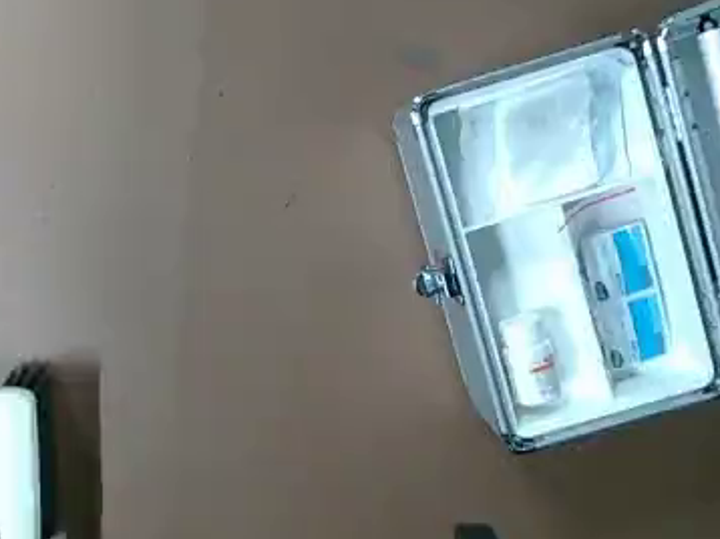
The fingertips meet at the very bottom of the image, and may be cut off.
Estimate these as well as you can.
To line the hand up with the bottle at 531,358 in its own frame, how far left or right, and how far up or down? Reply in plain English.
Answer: It's 177 mm to the right and 53 mm down.
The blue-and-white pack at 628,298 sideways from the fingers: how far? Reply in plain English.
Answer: I'd say 246 mm to the right.
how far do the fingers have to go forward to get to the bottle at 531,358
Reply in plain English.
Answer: Around 361 mm forward.
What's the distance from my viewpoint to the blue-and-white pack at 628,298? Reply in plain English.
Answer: It's roughly 529 mm from the lens.
